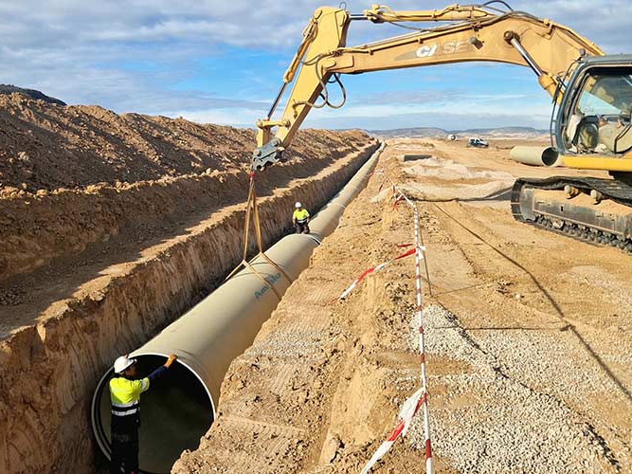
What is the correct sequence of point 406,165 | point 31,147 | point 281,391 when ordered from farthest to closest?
point 406,165 → point 31,147 → point 281,391

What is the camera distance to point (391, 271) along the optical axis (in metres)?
8.28

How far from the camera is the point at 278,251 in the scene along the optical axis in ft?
37.8

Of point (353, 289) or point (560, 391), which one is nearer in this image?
point (560, 391)

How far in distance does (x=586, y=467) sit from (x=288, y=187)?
59.7 feet

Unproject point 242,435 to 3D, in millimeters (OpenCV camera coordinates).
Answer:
(-780, 2092, 5411)

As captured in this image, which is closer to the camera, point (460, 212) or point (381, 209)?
point (460, 212)

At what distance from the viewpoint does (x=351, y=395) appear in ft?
17.6

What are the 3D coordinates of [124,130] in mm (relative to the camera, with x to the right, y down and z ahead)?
(-7645, -4257, 20287)

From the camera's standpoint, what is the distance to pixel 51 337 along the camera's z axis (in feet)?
21.6

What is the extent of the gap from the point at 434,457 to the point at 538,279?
491 centimetres

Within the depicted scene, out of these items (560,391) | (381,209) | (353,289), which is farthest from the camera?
(381,209)

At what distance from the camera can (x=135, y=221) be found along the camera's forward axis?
11.9 metres

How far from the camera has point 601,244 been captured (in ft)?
29.3

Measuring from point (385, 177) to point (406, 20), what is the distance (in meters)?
15.0

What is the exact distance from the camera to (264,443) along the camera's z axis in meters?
5.25

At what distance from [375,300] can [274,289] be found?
2.89 metres

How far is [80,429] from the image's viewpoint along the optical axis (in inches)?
265

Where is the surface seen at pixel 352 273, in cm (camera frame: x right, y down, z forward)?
(73, 72, 1027)

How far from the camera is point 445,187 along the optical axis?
20196 millimetres

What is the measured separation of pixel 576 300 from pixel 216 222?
8.68 meters

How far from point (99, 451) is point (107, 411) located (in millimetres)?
579
